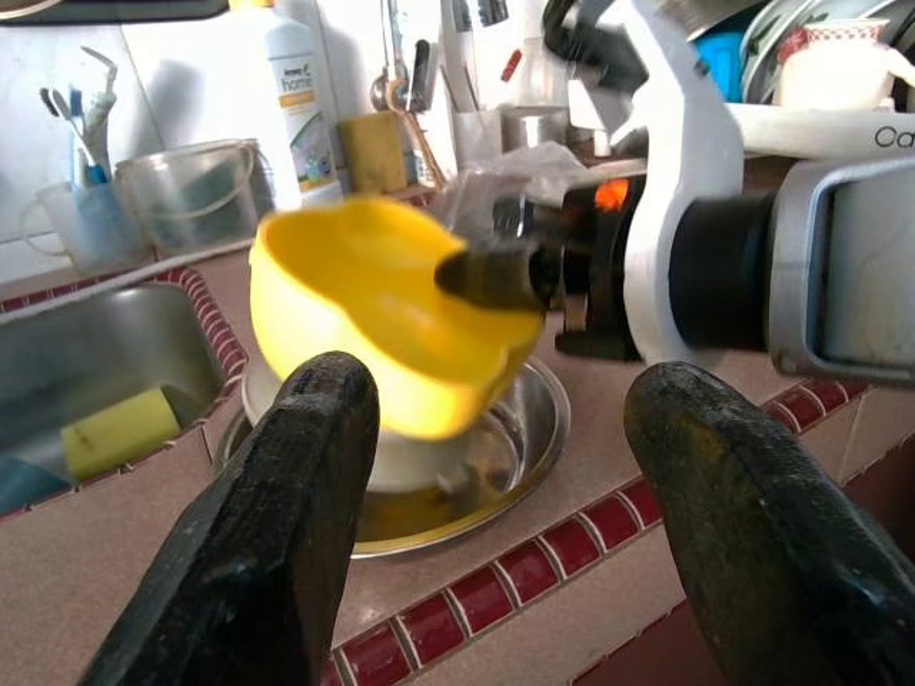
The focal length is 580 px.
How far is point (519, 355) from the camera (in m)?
0.196
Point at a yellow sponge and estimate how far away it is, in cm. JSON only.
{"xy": [129, 429], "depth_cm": 53.9}
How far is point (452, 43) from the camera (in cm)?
65.2
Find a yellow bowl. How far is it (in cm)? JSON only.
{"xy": [340, 275], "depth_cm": 22.0}
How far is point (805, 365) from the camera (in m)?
0.137
